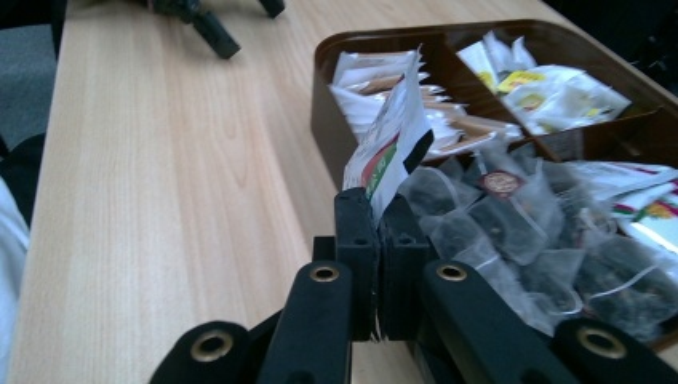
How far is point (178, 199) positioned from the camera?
0.761 feet

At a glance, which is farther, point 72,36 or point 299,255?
point 72,36

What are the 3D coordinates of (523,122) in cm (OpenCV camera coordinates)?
(13.2, -4.9, 24.6)

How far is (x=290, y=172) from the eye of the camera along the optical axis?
25.7cm

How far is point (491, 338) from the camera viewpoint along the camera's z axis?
5.3 centimetres

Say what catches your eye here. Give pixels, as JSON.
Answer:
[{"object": "clear tea bags", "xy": [514, 224]}, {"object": "white sachet", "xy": [387, 148]}]

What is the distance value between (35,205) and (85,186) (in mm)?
29

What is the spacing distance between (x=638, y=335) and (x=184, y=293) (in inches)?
9.07

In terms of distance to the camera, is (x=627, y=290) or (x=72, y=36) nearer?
(x=627, y=290)

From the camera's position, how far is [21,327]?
17.6 cm

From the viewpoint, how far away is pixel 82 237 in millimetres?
208

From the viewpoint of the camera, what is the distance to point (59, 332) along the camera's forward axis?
177 millimetres

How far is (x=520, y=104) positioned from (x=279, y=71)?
0.693ft

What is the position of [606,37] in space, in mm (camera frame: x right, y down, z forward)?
(995, -572, 1279)

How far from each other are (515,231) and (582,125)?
129mm

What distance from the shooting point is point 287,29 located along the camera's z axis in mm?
375

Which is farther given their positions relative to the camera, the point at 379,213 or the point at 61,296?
the point at 61,296

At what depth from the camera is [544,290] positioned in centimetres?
16.6
